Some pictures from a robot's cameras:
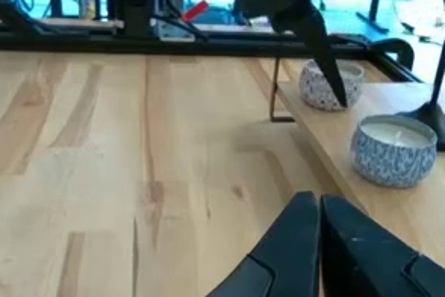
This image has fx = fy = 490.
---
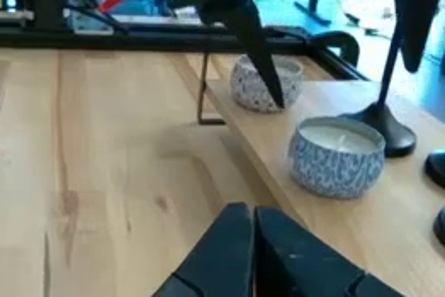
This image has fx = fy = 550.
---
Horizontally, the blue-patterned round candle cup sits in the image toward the right.
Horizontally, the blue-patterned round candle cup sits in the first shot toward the right.
